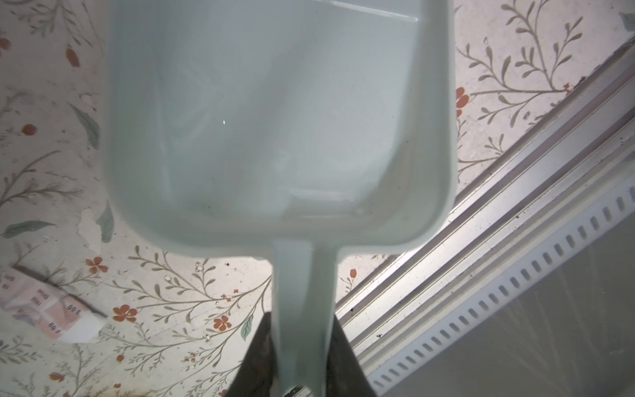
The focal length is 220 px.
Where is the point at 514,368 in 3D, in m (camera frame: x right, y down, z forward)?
(0.251, 0.185, 0.259)

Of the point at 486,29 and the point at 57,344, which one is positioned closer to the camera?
the point at 486,29

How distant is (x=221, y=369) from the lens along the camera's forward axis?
21.7 cm

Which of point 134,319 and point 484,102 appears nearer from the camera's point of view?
point 484,102

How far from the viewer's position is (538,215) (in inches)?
7.31

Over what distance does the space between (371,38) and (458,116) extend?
9.3 centimetres

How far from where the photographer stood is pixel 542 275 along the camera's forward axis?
209mm

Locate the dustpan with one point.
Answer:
[274, 120]

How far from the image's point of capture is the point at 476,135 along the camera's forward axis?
0.16 m

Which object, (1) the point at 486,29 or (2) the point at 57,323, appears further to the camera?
(2) the point at 57,323

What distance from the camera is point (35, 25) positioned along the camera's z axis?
114 mm

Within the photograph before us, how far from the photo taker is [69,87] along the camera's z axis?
125 mm

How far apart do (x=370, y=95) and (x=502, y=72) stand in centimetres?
11.2

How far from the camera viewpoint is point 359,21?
99 mm

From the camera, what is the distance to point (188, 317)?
19.1cm

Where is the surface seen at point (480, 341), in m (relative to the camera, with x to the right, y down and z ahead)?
(0.194, 0.143, 0.237)

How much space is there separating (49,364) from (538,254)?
0.45m

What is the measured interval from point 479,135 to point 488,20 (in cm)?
6.4
